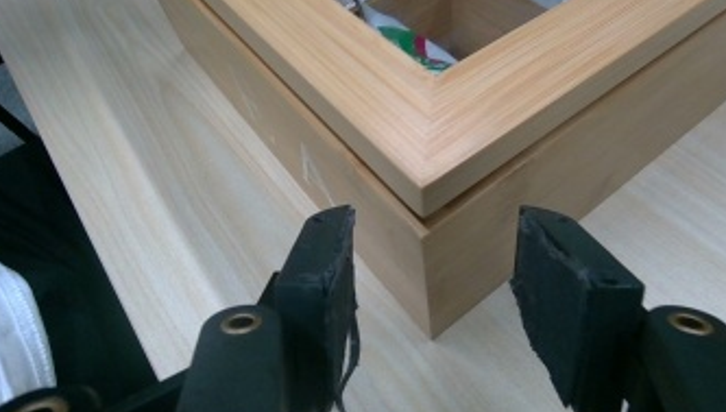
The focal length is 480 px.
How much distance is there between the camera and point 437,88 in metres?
0.109

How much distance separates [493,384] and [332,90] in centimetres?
11.1

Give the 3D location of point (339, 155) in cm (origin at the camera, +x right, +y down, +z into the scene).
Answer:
(-0.6, -1.3, 12.8)

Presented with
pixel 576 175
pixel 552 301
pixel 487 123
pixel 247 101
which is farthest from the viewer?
pixel 247 101

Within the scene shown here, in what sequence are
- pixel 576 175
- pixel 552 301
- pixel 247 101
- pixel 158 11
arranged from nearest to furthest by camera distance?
1. pixel 552 301
2. pixel 576 175
3. pixel 247 101
4. pixel 158 11

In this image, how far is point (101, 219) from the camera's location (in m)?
0.224

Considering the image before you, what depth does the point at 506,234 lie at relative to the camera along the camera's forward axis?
0.143 metres

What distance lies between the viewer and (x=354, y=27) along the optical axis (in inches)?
4.93

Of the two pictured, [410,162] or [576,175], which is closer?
[410,162]

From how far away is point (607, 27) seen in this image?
114 millimetres

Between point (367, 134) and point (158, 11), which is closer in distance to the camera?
point (367, 134)

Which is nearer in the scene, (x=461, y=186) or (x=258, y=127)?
(x=461, y=186)

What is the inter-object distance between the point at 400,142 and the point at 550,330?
0.156ft

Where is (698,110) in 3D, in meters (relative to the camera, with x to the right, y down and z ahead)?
(0.140, -0.040, 0.188)

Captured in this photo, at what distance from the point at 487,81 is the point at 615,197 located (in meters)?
0.114

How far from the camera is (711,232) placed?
17.5cm

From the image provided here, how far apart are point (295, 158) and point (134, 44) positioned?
0.178 m

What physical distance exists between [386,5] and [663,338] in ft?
0.450

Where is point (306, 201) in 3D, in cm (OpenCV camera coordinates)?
(-2.5, -0.2, 21.2)

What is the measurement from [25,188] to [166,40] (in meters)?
0.136

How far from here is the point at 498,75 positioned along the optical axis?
0.357ft

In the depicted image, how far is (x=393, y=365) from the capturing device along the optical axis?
166 mm

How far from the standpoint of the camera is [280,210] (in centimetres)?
21.2
